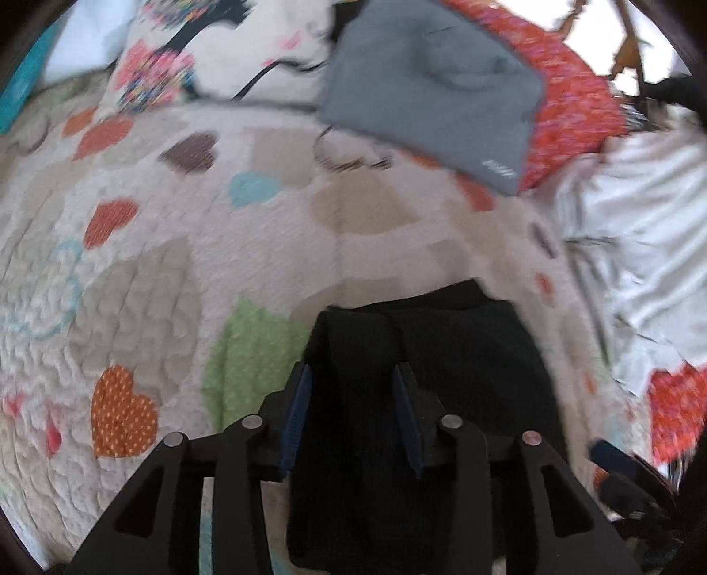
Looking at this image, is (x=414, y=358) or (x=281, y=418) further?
(x=414, y=358)

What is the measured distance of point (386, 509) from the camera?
0.353 ft

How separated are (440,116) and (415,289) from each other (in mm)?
304

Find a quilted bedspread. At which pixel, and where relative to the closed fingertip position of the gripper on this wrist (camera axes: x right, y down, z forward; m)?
(155, 274), offset (-0.147, -0.053, 0.034)

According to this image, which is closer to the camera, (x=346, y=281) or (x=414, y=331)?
(x=414, y=331)

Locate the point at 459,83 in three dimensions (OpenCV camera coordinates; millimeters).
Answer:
(167, -333, 298)

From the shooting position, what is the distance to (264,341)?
0.554 ft

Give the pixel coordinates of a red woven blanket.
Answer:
(569,97)

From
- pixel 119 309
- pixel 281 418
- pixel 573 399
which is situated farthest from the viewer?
pixel 573 399

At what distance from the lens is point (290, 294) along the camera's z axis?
19.2cm

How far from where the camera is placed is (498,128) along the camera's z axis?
0.353 m

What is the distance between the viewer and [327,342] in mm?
152

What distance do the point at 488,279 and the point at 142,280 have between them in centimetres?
33.4

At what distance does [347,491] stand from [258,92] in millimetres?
435

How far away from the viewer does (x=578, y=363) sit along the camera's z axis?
290mm

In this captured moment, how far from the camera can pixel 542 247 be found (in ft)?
1.288

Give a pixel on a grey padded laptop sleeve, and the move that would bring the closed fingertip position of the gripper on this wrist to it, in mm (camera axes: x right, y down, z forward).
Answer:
(433, 89), offset (123, -351, 178)

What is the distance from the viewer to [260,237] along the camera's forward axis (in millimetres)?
210

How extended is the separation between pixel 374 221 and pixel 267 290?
0.127 meters

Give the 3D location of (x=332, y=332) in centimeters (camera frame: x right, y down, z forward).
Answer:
(-1.1, 1.9, 15.1)
